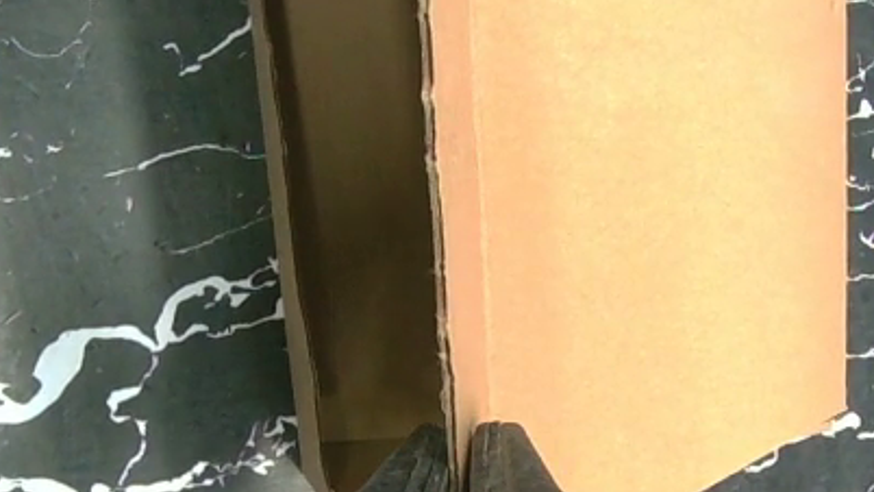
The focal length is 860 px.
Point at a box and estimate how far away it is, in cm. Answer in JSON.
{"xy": [553, 35], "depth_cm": 17.8}
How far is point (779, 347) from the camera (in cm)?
26.5
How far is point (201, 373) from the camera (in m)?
0.277
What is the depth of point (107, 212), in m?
0.259
